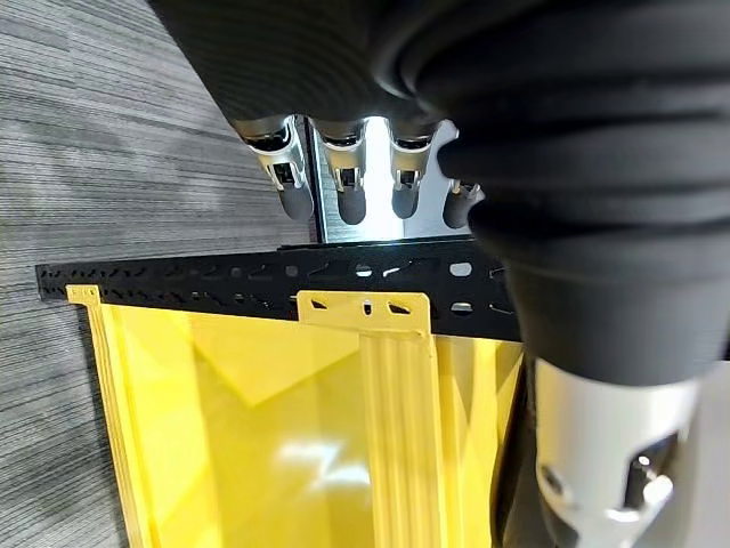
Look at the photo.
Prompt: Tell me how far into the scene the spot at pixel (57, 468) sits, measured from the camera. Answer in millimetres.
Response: About 434 mm.

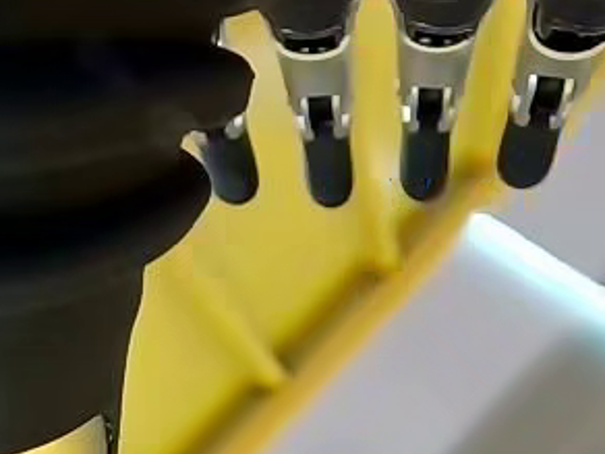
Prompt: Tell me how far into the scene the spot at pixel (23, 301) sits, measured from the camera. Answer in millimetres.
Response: About 68 mm.

